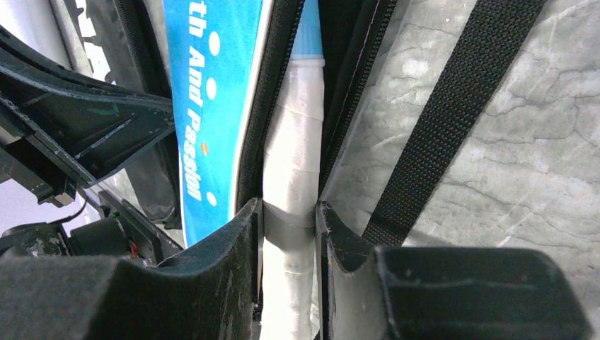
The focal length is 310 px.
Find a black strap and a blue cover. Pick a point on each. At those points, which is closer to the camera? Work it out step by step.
Black strap: at (501, 21), depth ≈ 9.7 cm
Blue cover: at (211, 25), depth ≈ 15.8 cm
Depths: 9.7 < 15.8
Answer: black strap
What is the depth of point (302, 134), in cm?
12.6
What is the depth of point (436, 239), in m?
0.133
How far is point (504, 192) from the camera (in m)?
0.110
